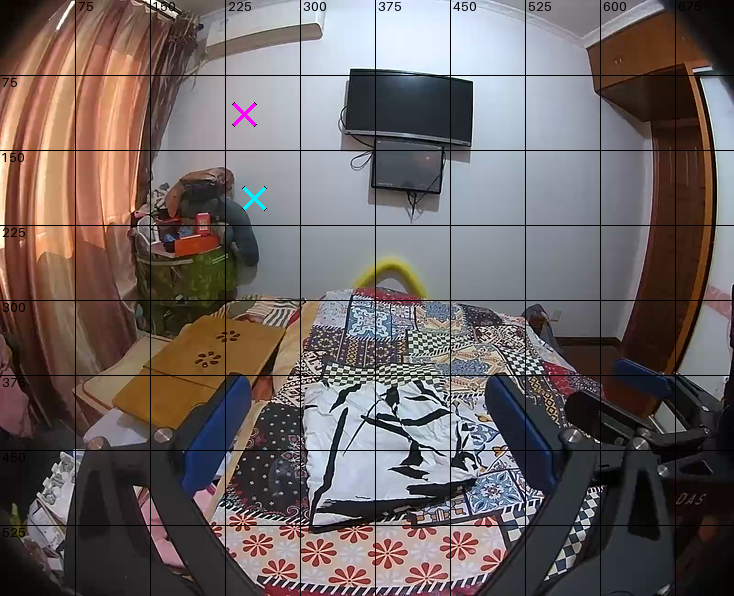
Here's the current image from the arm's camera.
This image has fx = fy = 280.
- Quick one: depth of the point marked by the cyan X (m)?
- roughly 1.62 meters
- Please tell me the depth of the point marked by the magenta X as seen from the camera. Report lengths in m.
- roughly 1.43 meters
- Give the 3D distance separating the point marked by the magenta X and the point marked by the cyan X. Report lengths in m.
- roughly 0.61 meters
